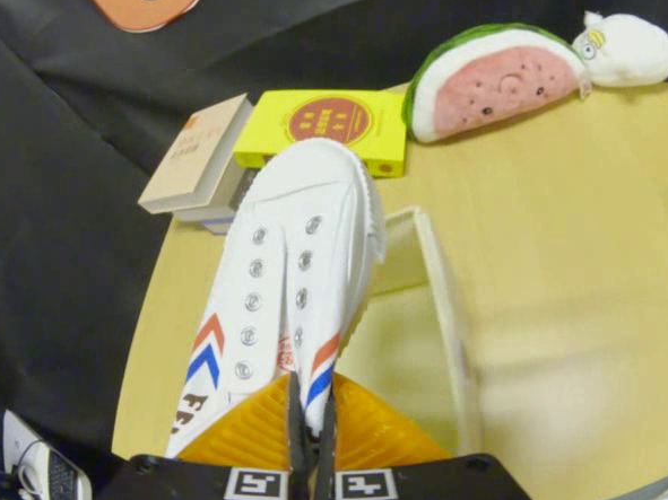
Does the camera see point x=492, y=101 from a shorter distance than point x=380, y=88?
Yes
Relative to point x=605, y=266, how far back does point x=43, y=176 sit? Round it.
38 cm
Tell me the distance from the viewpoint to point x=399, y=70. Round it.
70 cm
